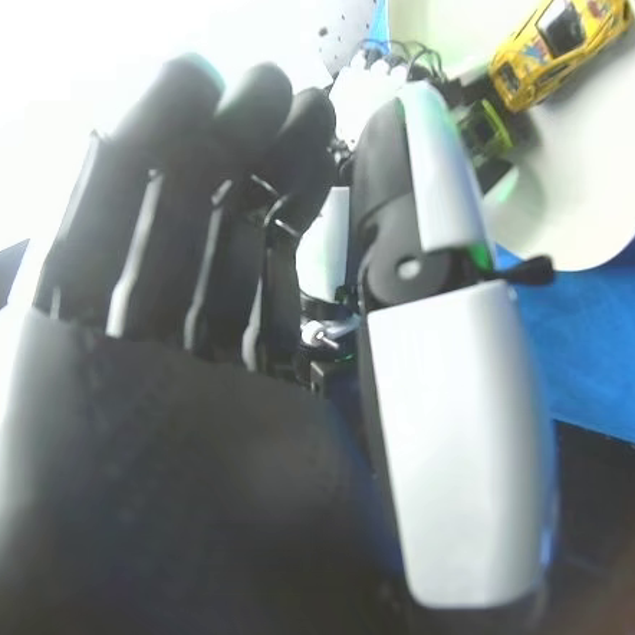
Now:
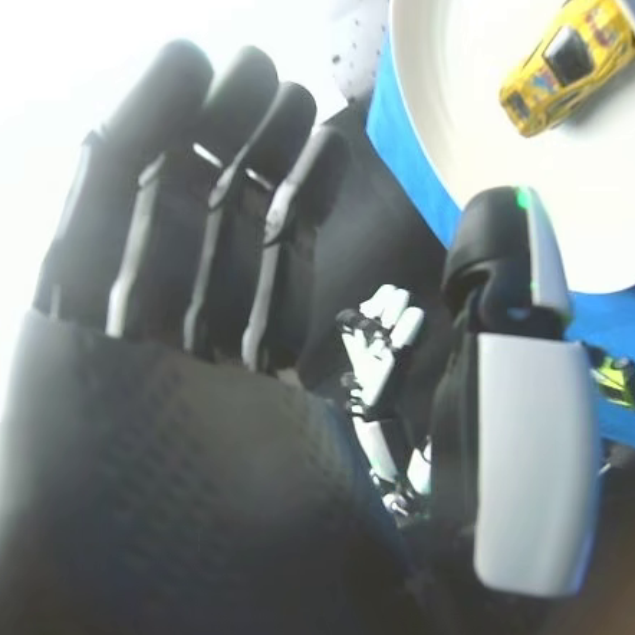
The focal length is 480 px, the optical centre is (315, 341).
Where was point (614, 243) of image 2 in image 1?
[590, 220]
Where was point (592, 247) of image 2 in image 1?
[569, 225]
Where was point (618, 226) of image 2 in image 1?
[595, 204]
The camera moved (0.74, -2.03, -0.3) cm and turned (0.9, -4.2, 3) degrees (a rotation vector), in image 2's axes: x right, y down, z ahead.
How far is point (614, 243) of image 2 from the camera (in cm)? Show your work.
Same point in image 1: (590, 220)
Lens distortion: small
Corrected for the turn = (590, 220) rotated by (-0.9, 4.2, -3) degrees = (631, 207)
Shift in y = 207 - 243 = -36 px
Pixels from centre = 207 - 341 = -134 px
Depth = (focal length × move down - pixels from centre × move ahead) / shift = (480 × (-2.03) - (-134) × (-0.3)) / (-36) = (-974.4 - 40.2) / (-36) = -1014.6 / (-36) = 28.2 cm
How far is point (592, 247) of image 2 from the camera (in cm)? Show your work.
Same point in image 1: (569, 225)
Lens distortion: small
Corrected for the turn = (569, 225) rotated by (-0.9, 4.2, -3) degrees = (608, 214)
Shift in y = 214 - 247 = -33 px
Pixels from centre = 214 - 341 = -127 px
Depth = (focal length × move down - pixels from centre × move ahead) / shift = (480 × (-2.03) - (-127) × (-0.3)) / (-33) = (-974.4 - 38.1) / (-33) = -1012.5 / (-33) = 30.7 cm
